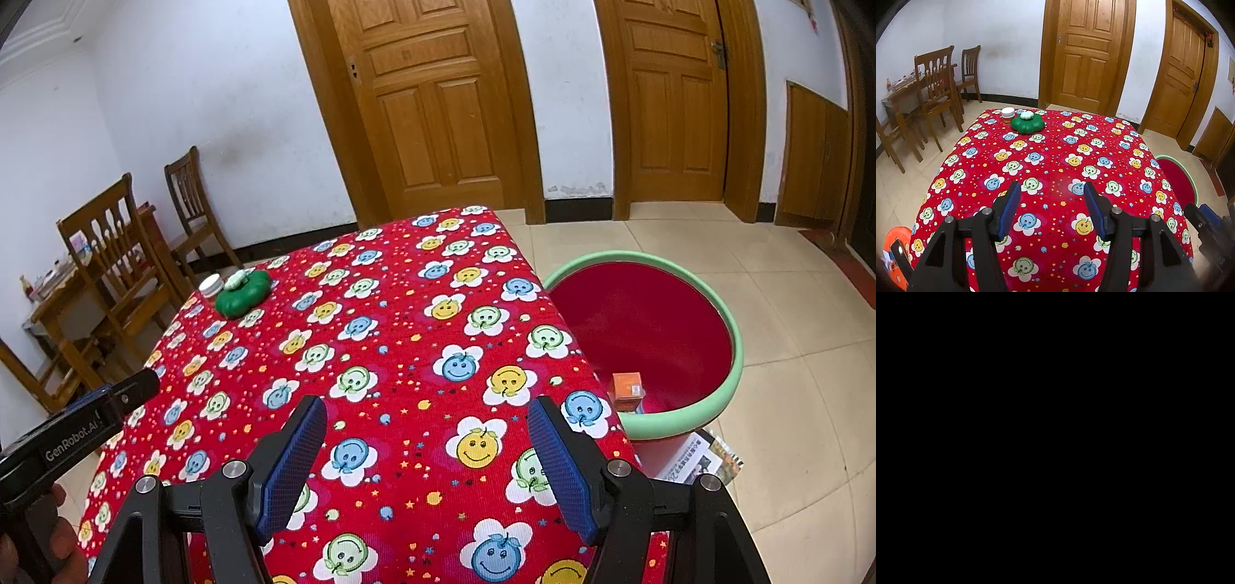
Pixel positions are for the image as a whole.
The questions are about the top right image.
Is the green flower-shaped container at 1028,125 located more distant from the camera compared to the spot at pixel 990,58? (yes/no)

no

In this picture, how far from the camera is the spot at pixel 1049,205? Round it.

8 inches

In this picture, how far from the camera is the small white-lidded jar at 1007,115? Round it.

15 inches

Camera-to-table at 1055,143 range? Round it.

13 inches

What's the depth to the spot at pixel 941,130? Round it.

50 inches

